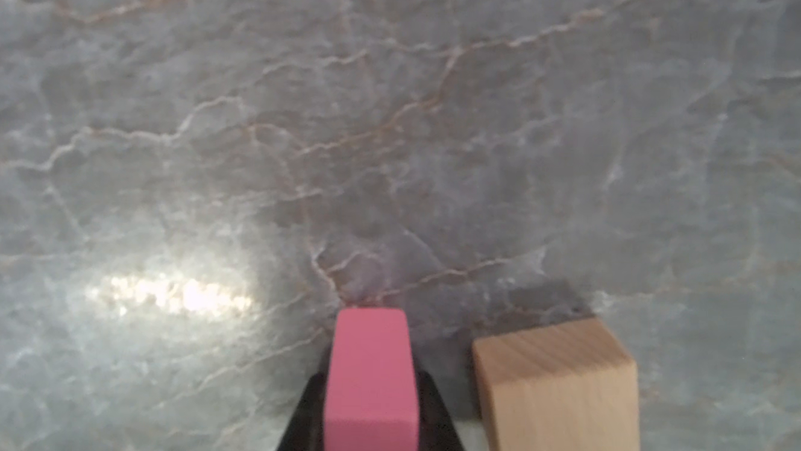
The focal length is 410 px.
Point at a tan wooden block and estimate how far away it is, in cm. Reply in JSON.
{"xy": [555, 375], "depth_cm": 8.1}
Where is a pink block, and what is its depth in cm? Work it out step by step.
Location: (370, 387)
Edges: (324, 425), (418, 425)
Apparent size = 418 − 324 = 94 px
True size ≈ 1.6 cm
Depth = focal length × true size ÷ apparent size = 410 × 1.6 ÷ 94 = 7.0 cm
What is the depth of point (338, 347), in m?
0.081
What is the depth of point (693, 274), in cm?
8.9
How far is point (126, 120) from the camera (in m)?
0.081
